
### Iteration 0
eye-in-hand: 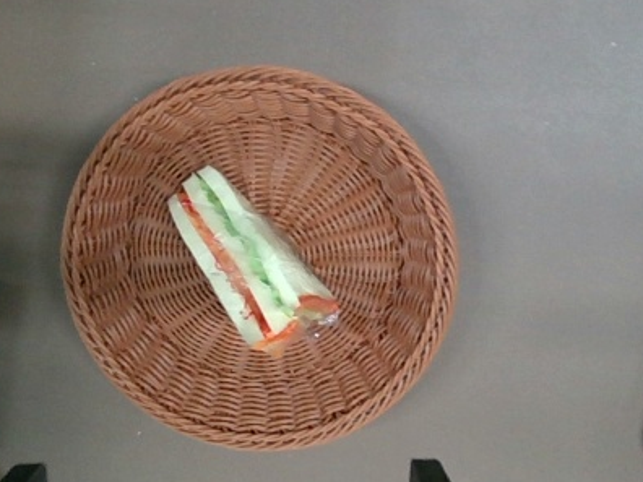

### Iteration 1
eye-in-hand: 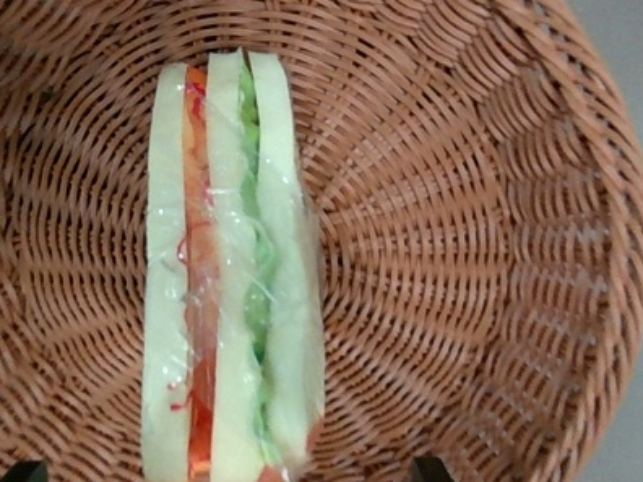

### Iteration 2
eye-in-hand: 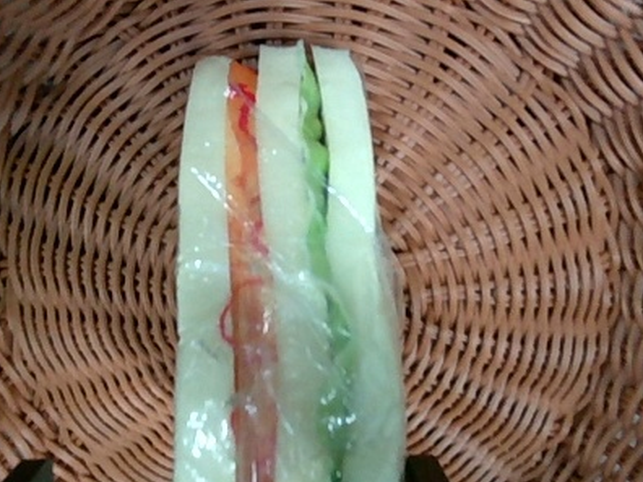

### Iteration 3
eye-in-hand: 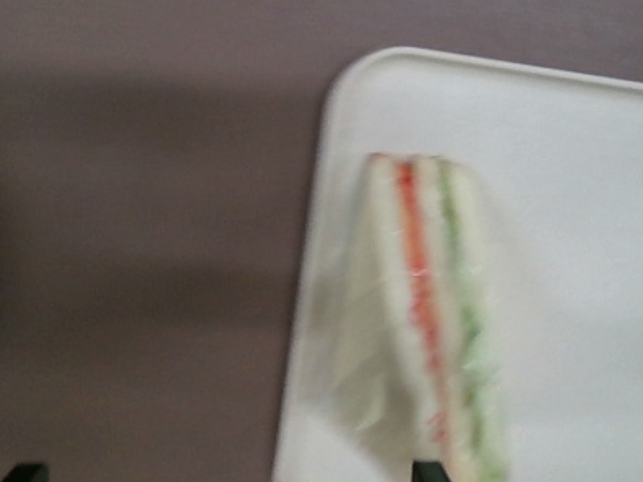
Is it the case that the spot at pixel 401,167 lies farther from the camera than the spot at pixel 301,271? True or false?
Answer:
False
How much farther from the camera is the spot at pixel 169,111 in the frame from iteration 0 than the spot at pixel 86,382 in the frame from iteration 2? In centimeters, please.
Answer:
21.3 centimeters
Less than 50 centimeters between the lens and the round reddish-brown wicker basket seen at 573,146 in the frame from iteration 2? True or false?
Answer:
True
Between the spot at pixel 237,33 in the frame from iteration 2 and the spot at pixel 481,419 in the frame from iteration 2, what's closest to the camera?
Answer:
The spot at pixel 237,33 in the frame from iteration 2
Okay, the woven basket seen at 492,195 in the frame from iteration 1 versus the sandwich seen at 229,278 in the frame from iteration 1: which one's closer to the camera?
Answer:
The sandwich
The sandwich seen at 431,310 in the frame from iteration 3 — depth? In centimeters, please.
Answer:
26.3 centimeters
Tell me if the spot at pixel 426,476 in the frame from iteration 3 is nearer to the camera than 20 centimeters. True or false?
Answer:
True
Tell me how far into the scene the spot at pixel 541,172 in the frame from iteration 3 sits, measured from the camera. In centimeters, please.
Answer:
31.0 centimeters
